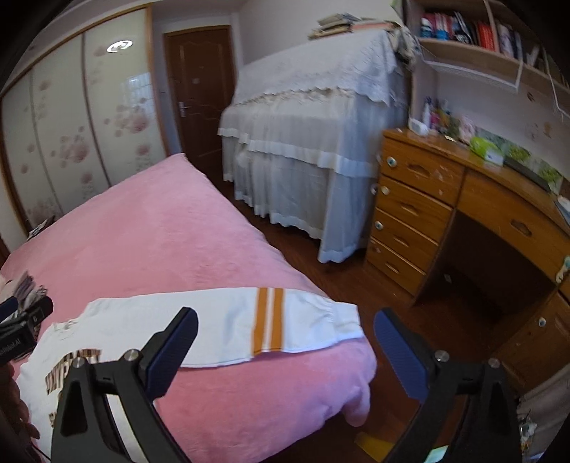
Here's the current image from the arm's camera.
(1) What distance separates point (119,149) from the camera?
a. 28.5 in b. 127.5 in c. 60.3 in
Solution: c
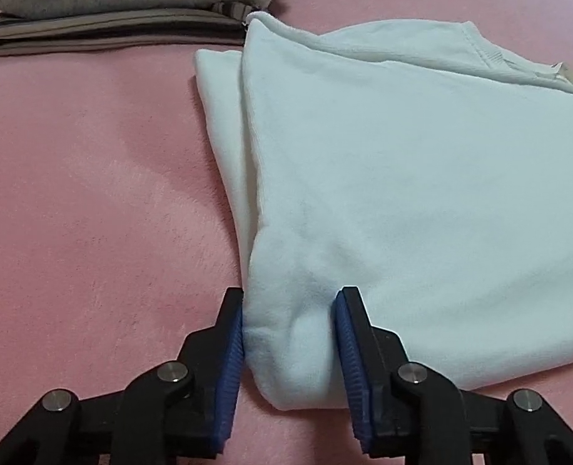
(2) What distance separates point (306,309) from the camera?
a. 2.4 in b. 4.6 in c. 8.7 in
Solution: b
